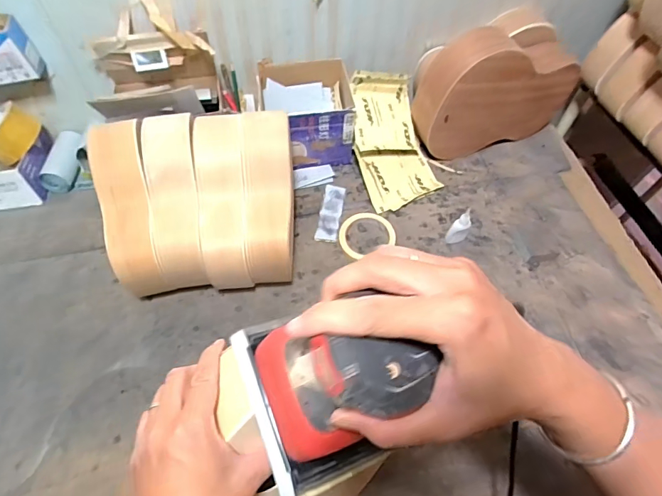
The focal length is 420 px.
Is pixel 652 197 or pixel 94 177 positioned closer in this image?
pixel 94 177

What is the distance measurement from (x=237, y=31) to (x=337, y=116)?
232 millimetres

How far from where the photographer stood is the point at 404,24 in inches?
31.70

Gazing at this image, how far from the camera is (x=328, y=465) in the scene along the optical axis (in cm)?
29.6

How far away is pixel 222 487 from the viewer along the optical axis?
29.6cm

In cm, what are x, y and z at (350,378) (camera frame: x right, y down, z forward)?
(1.0, 6.9, 22.2)

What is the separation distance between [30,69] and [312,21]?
484 millimetres

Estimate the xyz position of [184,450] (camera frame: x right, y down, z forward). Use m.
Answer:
(-0.101, 0.139, 0.285)

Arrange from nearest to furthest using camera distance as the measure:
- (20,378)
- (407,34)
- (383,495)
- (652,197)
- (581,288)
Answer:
(383,495) → (20,378) → (581,288) → (407,34) → (652,197)

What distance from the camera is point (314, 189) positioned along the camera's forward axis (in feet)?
2.741

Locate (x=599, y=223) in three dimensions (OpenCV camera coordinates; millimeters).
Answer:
(495, -46, 796)

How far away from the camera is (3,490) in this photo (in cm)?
54.7

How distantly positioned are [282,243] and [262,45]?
41.2 centimetres

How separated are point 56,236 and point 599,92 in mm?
1076

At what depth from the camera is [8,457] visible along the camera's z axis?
1.859 feet

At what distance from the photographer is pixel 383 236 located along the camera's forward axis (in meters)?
0.780

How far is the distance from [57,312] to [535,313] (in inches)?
31.69

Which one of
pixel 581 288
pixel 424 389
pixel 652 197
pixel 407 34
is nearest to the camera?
pixel 424 389

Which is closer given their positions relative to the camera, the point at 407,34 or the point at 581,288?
the point at 581,288

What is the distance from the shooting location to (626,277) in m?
0.739

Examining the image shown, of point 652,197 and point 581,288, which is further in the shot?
point 652,197

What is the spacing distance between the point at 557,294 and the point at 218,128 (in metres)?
0.622

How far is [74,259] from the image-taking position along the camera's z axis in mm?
738
